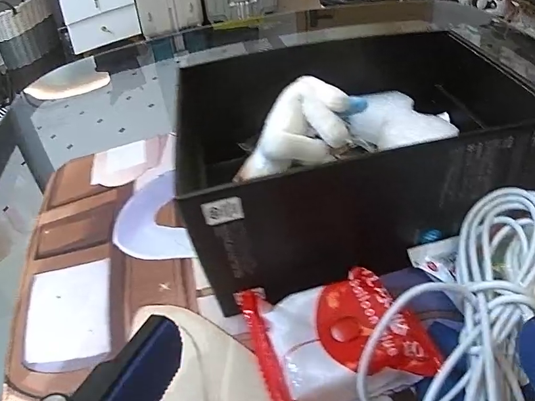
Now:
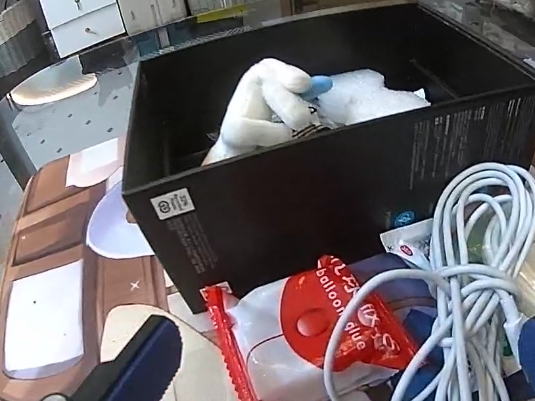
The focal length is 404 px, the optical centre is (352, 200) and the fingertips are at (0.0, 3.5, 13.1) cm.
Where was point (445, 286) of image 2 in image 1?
[472, 300]
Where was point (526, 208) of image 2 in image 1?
out of view
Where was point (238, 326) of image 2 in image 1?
[274, 330]
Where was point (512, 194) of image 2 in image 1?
[533, 218]
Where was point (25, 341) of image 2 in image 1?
[48, 335]
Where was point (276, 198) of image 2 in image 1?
[319, 211]
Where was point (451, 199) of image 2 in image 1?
[477, 220]
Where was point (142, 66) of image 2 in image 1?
[183, 75]
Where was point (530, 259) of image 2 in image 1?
out of view
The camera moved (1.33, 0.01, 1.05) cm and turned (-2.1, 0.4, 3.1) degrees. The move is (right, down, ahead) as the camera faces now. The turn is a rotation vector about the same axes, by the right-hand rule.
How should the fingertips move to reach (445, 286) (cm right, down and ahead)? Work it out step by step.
Same point in image 1: (472, 300)
Lens distortion: too large to triangulate
Estimated depth ≈ 12.6 cm
Right of the camera ≈ 3.0 cm
Down from the camera ≈ 2.8 cm
From the fingertips = (right, down, depth) - fingertips = (3.0, 2.8, 12.6) - (0.0, 3.5, 13.1) = (3.0, -0.7, -0.5) cm
Is that point where the fingertips would close? maybe
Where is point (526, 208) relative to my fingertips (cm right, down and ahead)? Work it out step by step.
Same point in image 1: out of view, so can't triangulate
Estimated depth ≈ 14.1 cm
Right of the camera ≈ 6.5 cm
Down from the camera ≈ 0.3 cm
From the fingertips = (right, down, depth) - fingertips = (6.5, 0.3, 14.1) - (0.0, 3.5, 13.1) = (6.5, -3.2, 1.0) cm
Is that point where the fingertips would close? no
